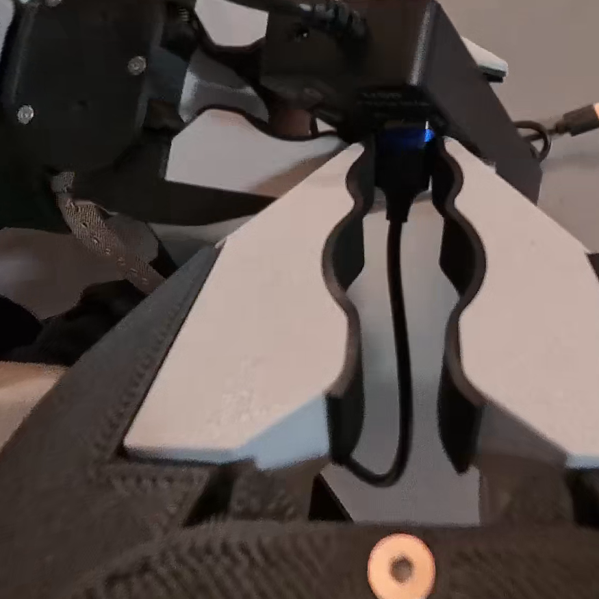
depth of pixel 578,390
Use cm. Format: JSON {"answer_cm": 6.9}
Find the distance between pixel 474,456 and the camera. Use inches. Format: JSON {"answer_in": 3.1}
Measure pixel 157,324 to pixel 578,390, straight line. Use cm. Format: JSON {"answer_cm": 5.9}
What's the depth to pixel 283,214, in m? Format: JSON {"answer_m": 0.103}
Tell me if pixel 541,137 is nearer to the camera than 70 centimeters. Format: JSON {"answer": true}
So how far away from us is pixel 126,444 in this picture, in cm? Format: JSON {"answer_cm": 7.4}
